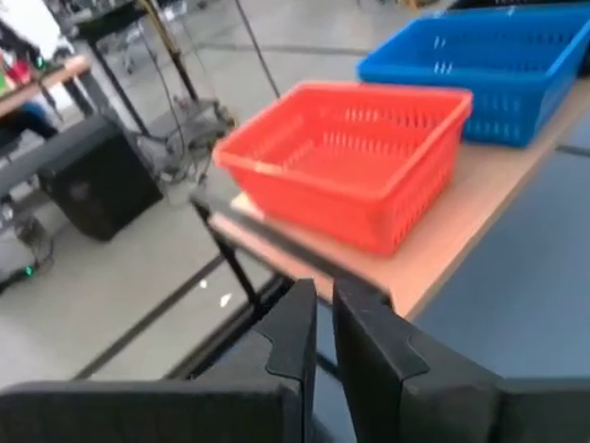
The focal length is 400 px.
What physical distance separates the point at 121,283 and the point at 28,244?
42.24 inches

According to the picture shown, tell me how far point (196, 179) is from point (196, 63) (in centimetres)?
215.2

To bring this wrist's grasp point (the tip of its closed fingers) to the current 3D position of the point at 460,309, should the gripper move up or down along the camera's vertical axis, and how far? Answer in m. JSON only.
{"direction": "down", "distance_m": 0.065}

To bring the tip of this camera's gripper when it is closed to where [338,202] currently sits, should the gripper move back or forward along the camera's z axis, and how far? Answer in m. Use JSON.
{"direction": "forward", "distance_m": 0.128}

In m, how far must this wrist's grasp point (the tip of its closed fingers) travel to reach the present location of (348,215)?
0.137

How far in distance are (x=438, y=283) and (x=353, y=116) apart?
0.154m

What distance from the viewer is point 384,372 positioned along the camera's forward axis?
6.7 centimetres

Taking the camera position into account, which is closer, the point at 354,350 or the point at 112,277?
the point at 354,350

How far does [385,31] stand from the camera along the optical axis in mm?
3469

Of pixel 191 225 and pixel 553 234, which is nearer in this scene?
pixel 553 234

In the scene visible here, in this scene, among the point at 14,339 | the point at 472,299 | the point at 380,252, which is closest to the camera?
the point at 380,252

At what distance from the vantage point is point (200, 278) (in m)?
1.912

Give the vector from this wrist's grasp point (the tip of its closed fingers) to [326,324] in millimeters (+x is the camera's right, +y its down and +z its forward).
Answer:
(23, 87, 303)

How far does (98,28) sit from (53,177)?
1.162m

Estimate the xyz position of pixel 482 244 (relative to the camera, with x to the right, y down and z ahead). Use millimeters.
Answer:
(204, 25, 432)

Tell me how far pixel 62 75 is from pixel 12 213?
0.938 metres

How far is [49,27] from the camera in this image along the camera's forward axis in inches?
112.10

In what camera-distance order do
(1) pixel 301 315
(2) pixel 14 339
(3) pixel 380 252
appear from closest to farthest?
(1) pixel 301 315
(3) pixel 380 252
(2) pixel 14 339

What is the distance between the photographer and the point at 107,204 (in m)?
2.334

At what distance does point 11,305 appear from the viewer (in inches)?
86.94

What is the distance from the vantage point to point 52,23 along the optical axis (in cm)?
284.8

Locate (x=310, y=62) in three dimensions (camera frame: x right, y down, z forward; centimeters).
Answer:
(13.3, -138.6, 346.8)

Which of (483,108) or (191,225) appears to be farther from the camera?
(191,225)

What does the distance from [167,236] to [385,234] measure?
2156mm

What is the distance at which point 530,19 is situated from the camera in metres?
0.317

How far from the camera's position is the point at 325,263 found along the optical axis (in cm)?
23.5

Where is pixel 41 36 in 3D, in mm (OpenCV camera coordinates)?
(-1827, -1331, 2827)
